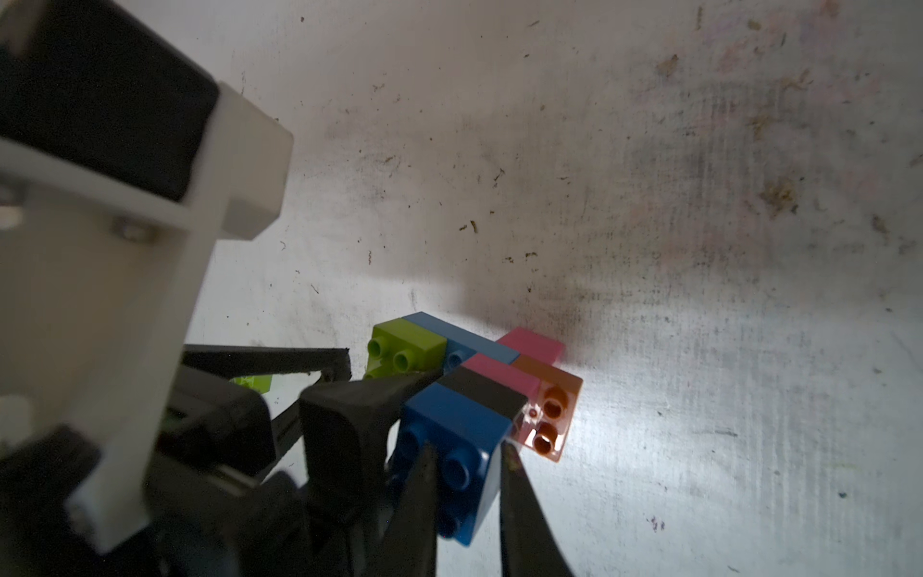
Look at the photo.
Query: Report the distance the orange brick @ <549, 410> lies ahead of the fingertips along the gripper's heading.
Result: ~0.045 metres
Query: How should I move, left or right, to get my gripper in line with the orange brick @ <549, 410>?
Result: Right
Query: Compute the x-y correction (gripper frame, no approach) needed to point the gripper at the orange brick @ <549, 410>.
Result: Right 0.036 metres; down 0.026 metres
